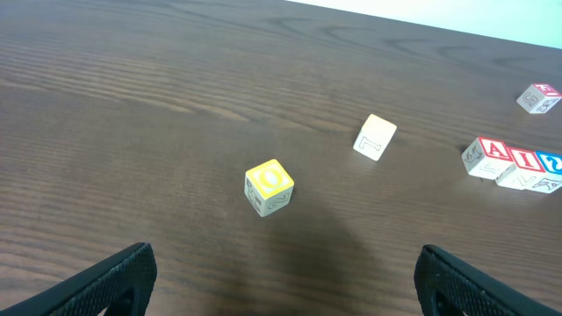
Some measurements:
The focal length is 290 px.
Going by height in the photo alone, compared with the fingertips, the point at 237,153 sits higher.
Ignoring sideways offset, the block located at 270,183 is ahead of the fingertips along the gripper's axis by 124 mm.
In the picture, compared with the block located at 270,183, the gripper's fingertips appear lower.
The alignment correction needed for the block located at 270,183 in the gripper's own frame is 10 mm to the left and 46 mm down.
